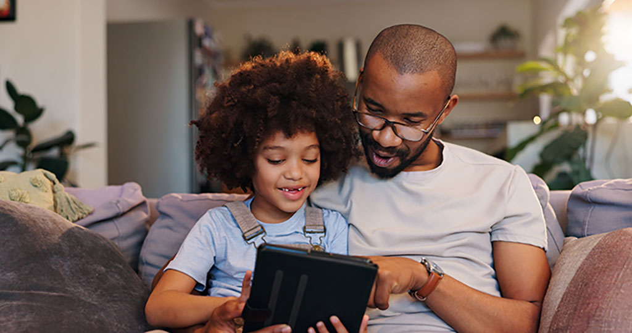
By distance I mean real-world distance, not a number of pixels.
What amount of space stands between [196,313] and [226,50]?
5996 millimetres

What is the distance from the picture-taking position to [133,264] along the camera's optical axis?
63.3 inches

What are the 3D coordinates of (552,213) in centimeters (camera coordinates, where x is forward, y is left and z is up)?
(142, -62, -12)

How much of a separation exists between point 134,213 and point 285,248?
2.97ft

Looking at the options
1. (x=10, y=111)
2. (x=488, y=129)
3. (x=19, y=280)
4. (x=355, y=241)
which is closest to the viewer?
(x=19, y=280)

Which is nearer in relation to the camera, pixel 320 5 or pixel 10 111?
pixel 10 111

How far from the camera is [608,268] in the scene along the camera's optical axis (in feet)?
3.42

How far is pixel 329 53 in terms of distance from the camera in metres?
6.49

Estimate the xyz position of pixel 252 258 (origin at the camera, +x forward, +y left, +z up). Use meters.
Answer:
(1.23, 0.15, -0.21)

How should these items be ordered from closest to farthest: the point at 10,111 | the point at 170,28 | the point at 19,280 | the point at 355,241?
the point at 19,280
the point at 355,241
the point at 10,111
the point at 170,28

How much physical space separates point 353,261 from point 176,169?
12.2 feet

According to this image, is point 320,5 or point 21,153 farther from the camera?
point 320,5

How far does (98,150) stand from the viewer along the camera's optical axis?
357cm

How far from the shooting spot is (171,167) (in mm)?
4418

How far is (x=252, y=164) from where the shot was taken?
1.26 m

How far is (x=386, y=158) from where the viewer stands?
128 cm

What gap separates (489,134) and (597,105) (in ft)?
10.1

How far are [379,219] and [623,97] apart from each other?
297cm

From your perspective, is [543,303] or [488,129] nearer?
[543,303]

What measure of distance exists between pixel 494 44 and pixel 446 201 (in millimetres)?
5442

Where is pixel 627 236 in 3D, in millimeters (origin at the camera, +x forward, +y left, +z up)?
(1099, -635, -142)

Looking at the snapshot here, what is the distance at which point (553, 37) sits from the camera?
512 cm

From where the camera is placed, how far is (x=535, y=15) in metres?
6.06
